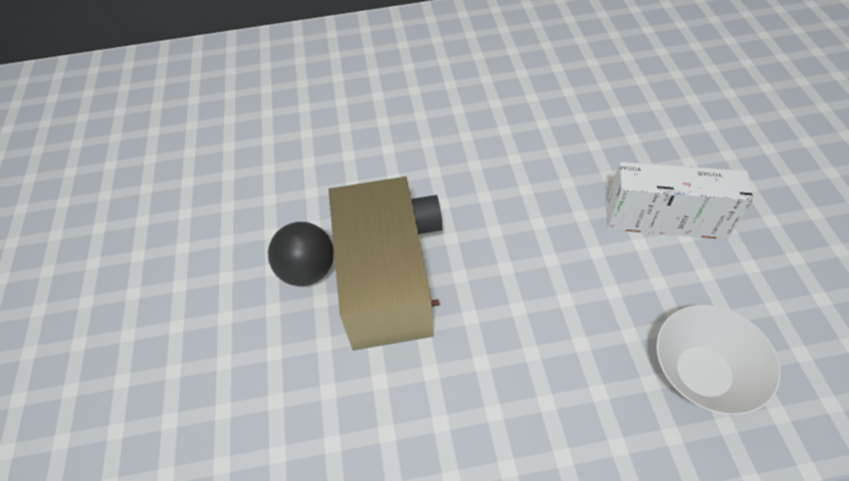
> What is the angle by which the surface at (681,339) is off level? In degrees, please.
52°
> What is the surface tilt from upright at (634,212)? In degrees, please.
0°
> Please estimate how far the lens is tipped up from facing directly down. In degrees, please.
35°
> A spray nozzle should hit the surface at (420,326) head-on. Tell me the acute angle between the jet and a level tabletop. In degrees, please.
0°
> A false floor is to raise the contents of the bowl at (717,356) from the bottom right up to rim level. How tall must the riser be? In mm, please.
28 millimeters
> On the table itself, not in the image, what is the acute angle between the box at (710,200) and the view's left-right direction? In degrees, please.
8°
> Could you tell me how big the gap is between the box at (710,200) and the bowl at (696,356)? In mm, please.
88 millimeters
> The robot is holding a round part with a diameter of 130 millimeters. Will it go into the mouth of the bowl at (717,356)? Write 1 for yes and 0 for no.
0
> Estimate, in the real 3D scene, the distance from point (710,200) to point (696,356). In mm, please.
129 millimeters
